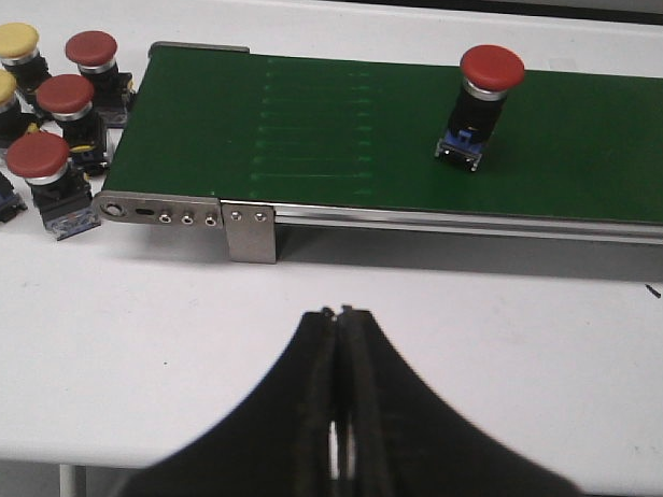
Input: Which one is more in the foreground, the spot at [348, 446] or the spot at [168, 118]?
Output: the spot at [348, 446]
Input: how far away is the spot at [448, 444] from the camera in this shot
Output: roughly 69 mm
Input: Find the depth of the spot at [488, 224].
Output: roughly 343 mm
